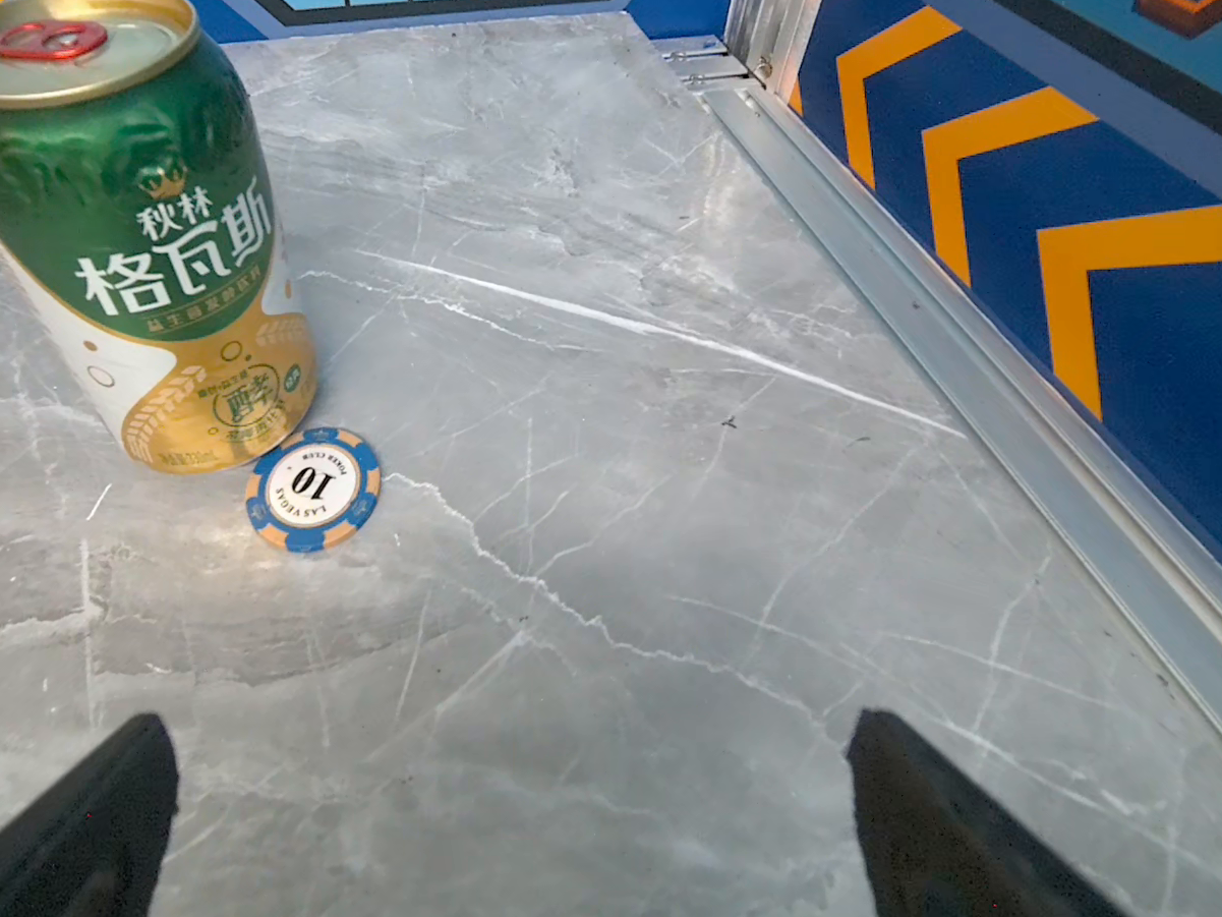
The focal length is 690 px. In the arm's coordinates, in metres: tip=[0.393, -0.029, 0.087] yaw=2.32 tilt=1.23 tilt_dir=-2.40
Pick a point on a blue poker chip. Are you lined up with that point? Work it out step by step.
Blue poker chip: pixel (319, 479)
Spot straight below the gripper: (498, 864)
Error right in the picture ≈ -0.054 m
Error up in the picture ≈ 0.091 m
Picture right, in the arm's axes = (cos(yaw), sin(yaw)) = (cos(2.32), sin(2.32)) = (-0.681, 0.732)
Picture up, in the arm's axes = (-sin(yaw), cos(yaw)) = (-0.732, -0.681)
Move = error right × picture right + error up × picture up = -0.054 × (-0.681, 0.732) + 0.091 × (-0.732, -0.681) = (-0.030, -0.101) m
Target = tip + move = (0.393, -0.029) + (-0.030, -0.101) = (0.363, -0.130) m
Distance to move = √((-0.030)² + (-0.101)²) = 0.105 m
Lined up (within 0.02 m)? 0.105 ≥ 0.02, so no
